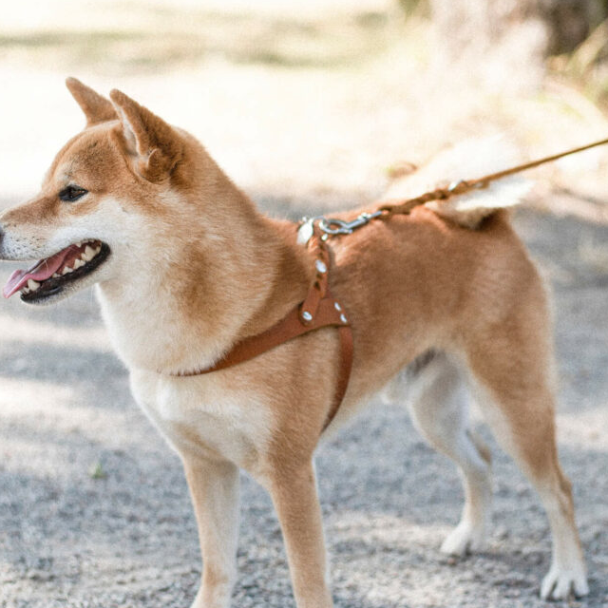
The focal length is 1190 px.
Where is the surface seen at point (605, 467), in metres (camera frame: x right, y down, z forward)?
(1.15, 0.62, 4.52)

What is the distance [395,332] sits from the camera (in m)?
3.35

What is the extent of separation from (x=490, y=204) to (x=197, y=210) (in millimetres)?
930

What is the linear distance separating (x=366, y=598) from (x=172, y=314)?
1.19 m

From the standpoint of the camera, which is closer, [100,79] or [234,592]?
[234,592]

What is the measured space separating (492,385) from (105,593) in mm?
1298

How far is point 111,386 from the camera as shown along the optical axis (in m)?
5.03

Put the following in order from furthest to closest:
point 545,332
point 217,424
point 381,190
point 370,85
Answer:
point 370,85 > point 381,190 > point 545,332 > point 217,424

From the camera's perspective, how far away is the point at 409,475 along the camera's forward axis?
4.44 metres

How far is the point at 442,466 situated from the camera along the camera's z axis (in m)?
4.53

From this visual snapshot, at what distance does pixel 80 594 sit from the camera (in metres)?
3.51

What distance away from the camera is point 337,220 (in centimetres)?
350

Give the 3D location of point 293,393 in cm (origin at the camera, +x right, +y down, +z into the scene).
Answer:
(-3, 23, 308)

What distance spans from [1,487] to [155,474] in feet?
1.79

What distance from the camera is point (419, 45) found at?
889cm

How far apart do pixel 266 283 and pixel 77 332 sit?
8.63ft

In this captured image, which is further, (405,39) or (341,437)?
(405,39)

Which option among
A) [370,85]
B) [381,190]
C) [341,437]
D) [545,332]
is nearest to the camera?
[545,332]

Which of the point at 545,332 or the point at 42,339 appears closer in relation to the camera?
the point at 545,332

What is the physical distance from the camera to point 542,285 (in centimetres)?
362

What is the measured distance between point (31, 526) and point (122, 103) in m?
1.65

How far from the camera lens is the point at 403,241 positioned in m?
3.42

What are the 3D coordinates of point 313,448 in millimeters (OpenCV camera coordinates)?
(24, 383, 3148)
